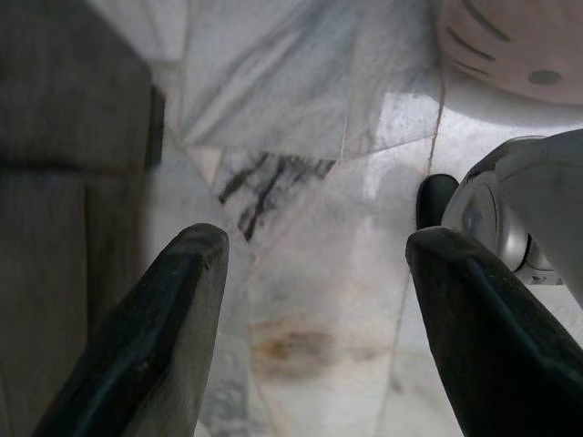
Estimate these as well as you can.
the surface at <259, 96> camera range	611 millimeters
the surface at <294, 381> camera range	663 millimeters
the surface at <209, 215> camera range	653 millimeters
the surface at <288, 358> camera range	660 millimeters
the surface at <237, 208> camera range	642 millimeters
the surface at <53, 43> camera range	390 millimeters
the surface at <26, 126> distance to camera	378 millimeters
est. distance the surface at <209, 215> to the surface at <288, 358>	293 millimeters
